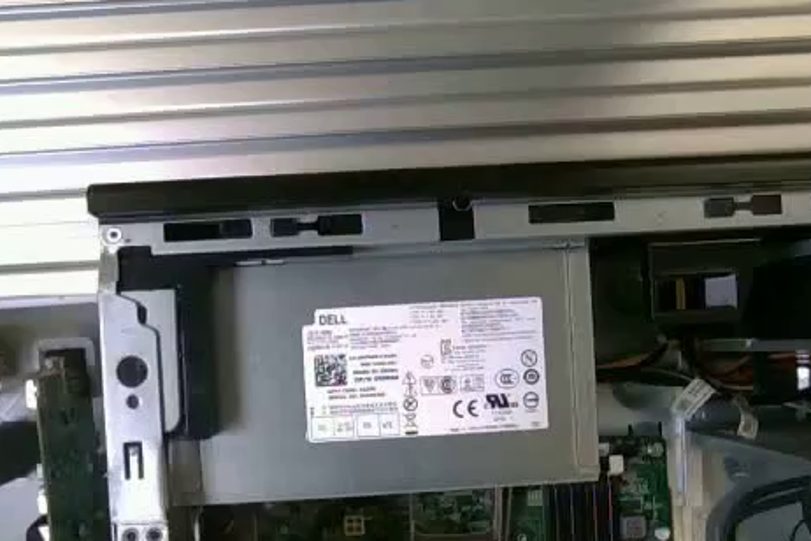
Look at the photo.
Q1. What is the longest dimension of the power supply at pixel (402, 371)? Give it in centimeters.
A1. about 12.1 cm

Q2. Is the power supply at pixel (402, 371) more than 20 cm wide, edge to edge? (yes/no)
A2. no

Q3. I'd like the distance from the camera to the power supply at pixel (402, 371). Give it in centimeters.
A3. about 22.3 cm

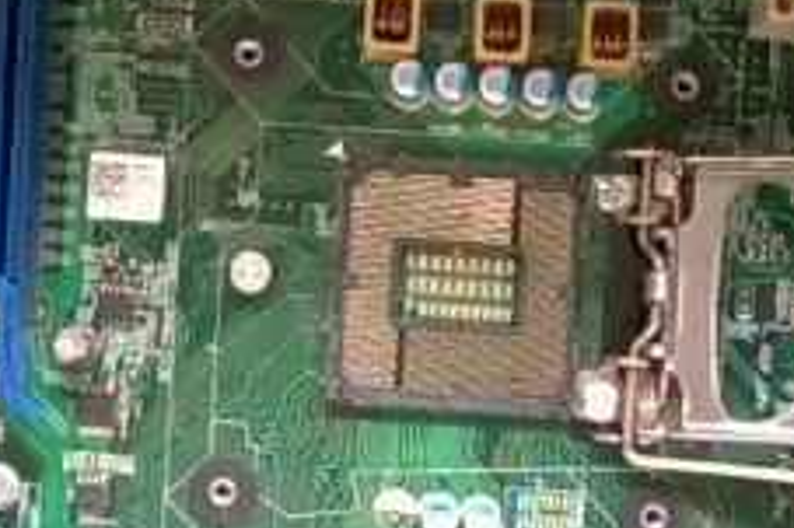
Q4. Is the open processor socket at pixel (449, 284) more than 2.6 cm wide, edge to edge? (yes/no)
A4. yes

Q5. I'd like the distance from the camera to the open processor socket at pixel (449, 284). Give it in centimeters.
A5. about 24.0 cm

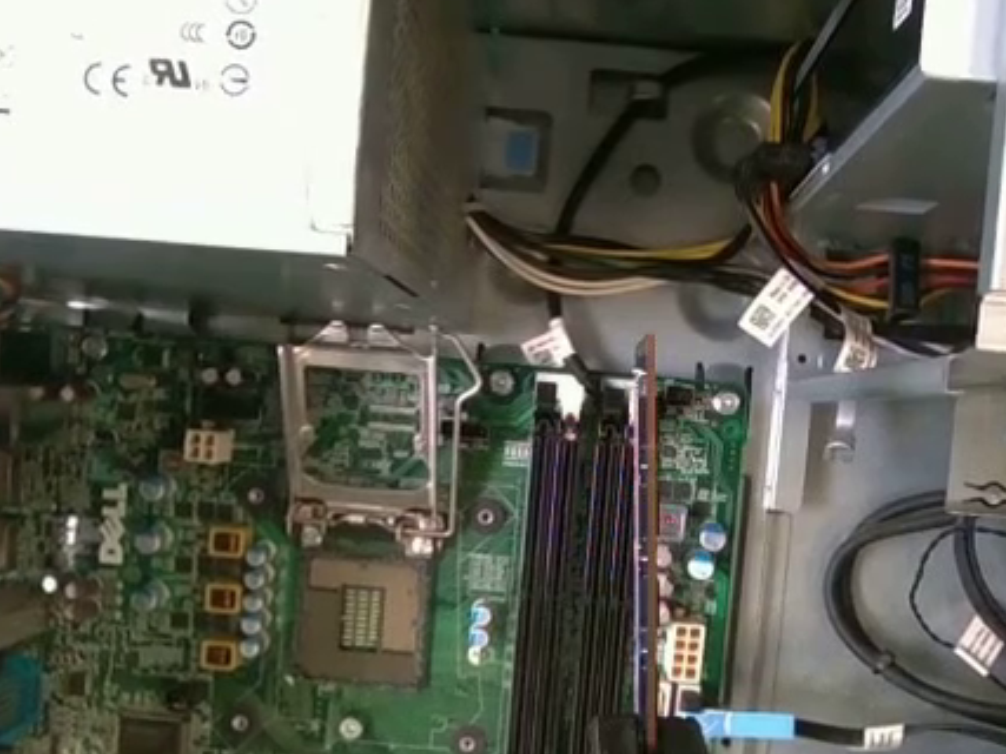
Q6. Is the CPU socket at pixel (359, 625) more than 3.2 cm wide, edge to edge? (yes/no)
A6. yes

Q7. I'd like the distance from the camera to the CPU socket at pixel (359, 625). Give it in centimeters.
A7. about 30.4 cm

